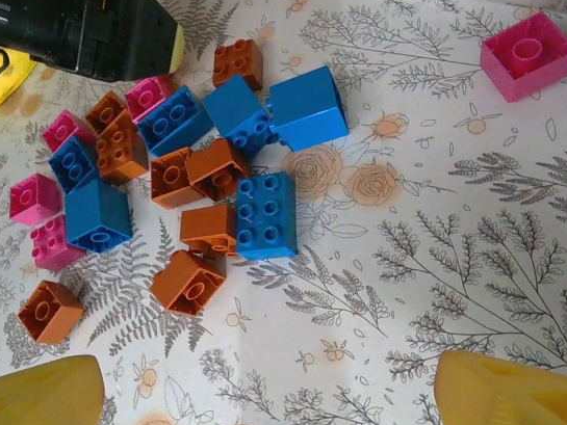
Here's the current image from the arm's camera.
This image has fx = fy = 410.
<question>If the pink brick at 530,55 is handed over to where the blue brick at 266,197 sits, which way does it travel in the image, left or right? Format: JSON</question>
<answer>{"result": "left"}</answer>
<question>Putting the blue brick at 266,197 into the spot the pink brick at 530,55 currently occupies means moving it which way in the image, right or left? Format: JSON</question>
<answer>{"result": "right"}</answer>
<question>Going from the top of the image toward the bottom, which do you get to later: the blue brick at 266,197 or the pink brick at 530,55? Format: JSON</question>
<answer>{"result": "the blue brick"}</answer>
